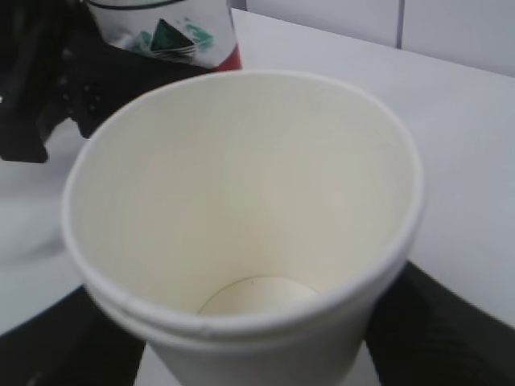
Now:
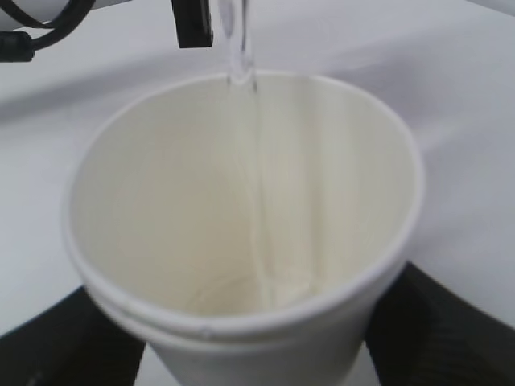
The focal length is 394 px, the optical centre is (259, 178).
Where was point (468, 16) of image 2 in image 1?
[351, 44]
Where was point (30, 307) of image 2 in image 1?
out of view
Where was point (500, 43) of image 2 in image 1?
[375, 62]
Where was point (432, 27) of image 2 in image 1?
[322, 56]
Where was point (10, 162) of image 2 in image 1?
out of view
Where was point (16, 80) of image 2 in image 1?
out of view
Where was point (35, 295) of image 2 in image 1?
out of view
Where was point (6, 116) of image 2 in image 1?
out of view
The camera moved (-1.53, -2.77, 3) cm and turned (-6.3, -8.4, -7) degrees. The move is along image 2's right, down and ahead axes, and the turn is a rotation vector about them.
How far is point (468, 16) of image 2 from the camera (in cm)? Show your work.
Same point in image 1: (351, 44)
Lens distortion: small
Corrected for the turn = (351, 44) rotated by (6.3, 8.4, 7) degrees = (441, 3)
Parallax in x = 441 - 468 = -27 px
Pixels from centre = 441 - 259 = 182 px
Depth = (focal length * move right - pixels from centre * move ahead) / parallax = (394 * (-1.53) - 182 * 3) / (-27) = (-602.82 - 546) / (-27) = -1148.82 / (-27) = 42.5 cm
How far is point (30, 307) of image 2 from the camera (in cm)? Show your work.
Same point in image 1: out of view, so can't triangulate
Depth by eye: about 20.7 cm
